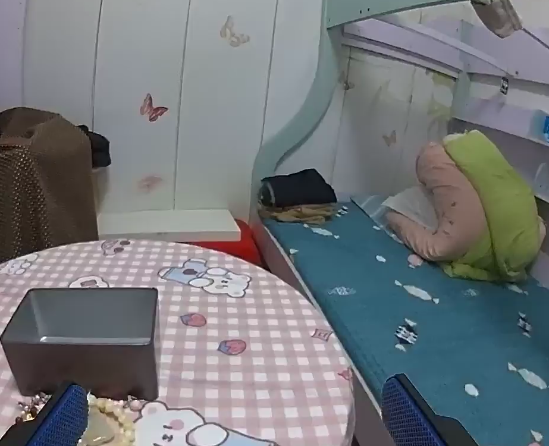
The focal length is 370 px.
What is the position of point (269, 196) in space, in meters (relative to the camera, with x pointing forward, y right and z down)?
(1.620, -0.020, -0.117)

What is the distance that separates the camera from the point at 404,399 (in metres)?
0.093

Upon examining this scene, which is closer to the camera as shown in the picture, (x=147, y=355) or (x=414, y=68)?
(x=147, y=355)

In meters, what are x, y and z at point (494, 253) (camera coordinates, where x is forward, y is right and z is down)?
(1.267, 0.875, 0.084)

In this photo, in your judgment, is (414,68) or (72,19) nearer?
(72,19)

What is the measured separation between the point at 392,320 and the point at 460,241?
1.771 ft

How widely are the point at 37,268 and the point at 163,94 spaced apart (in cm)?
126.9

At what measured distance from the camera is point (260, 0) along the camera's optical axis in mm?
1517

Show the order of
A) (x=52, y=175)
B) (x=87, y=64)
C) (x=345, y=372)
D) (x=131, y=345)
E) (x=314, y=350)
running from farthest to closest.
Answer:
1. (x=87, y=64)
2. (x=52, y=175)
3. (x=314, y=350)
4. (x=345, y=372)
5. (x=131, y=345)

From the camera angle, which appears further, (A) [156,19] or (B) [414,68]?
(B) [414,68]

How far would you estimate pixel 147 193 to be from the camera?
1.704m

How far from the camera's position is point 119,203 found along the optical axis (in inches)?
65.92

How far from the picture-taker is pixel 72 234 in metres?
1.088

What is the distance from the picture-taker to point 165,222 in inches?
63.52

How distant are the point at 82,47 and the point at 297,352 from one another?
1618mm

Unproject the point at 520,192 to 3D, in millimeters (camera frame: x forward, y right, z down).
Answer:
(1279, 1024, -170)

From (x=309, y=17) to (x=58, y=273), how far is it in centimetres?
163.9

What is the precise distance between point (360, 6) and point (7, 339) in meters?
1.557

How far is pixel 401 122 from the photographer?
1.904 meters

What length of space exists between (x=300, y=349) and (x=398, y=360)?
0.547 m

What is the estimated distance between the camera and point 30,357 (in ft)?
0.824

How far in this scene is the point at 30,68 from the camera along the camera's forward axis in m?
1.307

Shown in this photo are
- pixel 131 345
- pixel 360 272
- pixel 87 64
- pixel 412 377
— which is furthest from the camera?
pixel 87 64
